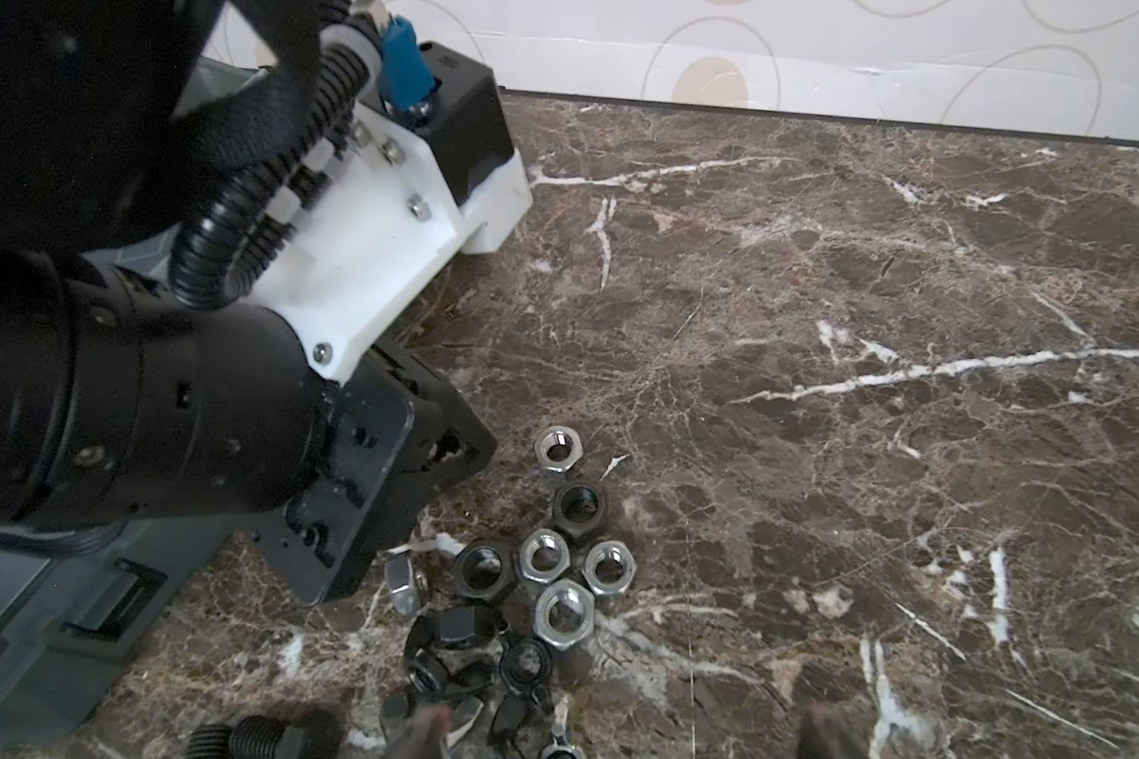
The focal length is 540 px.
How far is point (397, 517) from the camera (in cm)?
16.3
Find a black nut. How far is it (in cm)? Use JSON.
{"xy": [581, 504], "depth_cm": 24.5}
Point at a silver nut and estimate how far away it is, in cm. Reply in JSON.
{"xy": [607, 564], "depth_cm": 23.3}
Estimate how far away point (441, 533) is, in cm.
24.3
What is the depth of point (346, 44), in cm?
12.6
